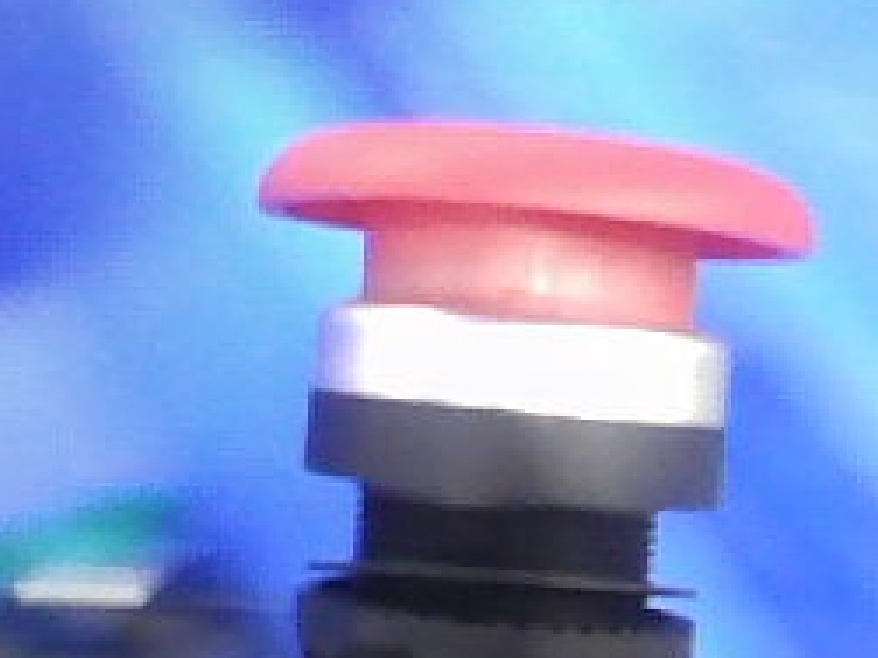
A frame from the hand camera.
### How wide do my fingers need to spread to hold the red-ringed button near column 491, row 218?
12 millimeters

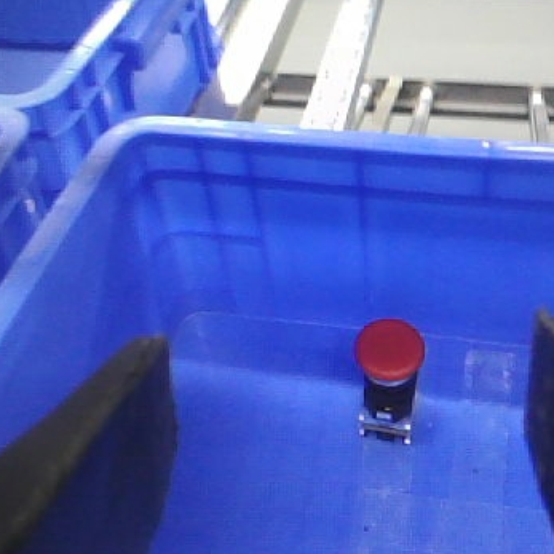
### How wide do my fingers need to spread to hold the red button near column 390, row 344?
37 millimeters

